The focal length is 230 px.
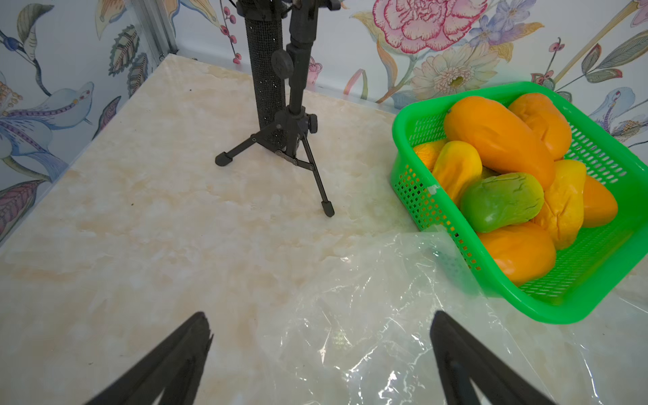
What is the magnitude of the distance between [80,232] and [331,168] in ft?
1.007

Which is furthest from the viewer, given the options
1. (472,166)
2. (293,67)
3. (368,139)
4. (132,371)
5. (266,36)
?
(368,139)

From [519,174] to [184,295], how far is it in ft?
1.307

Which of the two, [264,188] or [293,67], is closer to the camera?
[293,67]

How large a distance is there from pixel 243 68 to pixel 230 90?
9.1cm

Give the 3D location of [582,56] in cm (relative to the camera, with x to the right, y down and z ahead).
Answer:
(42.2, -21.3, 36.5)

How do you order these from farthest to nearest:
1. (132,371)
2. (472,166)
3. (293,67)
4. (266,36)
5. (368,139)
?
1. (368,139)
2. (472,166)
3. (266,36)
4. (293,67)
5. (132,371)

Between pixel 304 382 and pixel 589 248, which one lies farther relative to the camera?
pixel 589 248

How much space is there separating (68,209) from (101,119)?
18.3 centimetres

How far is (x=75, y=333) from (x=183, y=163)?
0.192 metres

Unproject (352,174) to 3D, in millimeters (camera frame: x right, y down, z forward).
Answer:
(48, -34, 351)

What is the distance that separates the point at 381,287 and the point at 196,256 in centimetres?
21.8

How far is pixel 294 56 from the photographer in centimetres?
20.4

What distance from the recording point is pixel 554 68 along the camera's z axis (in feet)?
1.260

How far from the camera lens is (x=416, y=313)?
268 millimetres

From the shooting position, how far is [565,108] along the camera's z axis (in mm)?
382

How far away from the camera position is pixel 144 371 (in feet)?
0.214

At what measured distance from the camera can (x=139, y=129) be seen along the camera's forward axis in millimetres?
321

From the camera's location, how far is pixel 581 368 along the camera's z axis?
0.896 ft

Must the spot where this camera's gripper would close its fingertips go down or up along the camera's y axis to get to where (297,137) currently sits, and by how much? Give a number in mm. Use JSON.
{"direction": "up", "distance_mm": 118}

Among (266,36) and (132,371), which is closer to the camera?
(132,371)

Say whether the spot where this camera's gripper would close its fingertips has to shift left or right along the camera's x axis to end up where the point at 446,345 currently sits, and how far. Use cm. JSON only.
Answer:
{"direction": "right", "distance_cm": 4.7}

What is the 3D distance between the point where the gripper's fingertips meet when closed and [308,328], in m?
0.168

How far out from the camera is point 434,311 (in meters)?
0.273

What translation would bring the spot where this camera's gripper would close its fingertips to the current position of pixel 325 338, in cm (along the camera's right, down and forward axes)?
(0.4, 8.9, 14.5)

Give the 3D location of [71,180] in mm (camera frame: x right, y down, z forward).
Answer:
(-296, -19, 269)

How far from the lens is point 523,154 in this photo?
282mm
